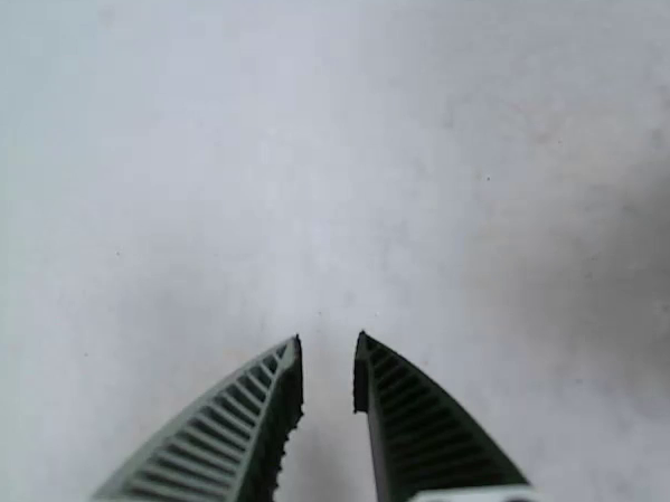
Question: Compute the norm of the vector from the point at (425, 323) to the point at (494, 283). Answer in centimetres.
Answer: Estimated: 2.7 centimeters.

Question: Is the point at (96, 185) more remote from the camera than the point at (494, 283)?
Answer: yes

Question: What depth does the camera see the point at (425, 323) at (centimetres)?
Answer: 17.6 centimeters.

